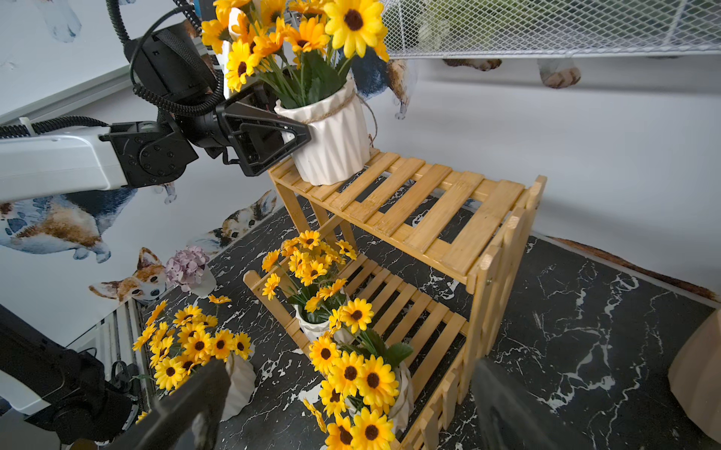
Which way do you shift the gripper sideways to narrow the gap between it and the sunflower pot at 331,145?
Left

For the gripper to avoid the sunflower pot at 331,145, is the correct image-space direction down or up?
Down

